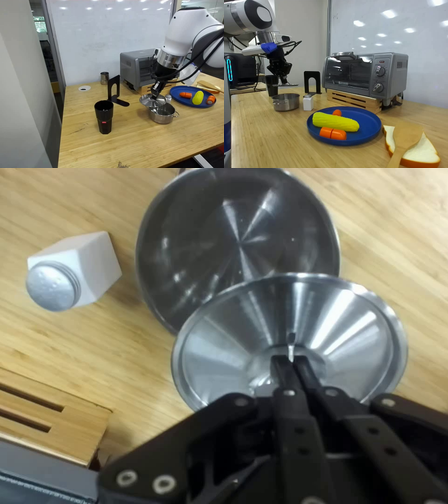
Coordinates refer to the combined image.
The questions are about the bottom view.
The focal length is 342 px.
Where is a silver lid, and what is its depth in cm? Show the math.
Position in the image: (222, 350)
Endpoints: (174, 345), (404, 333)
Apparent size = √((404 - 174)² + (345 - 333)²) = 230 px
True size ≈ 11.3 cm
Depth = focal length · true size / apparent size = 342 · 11.3 / 230 = 16.8 cm
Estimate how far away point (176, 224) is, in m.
0.210
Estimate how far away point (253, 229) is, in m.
0.219
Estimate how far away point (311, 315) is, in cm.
16.1
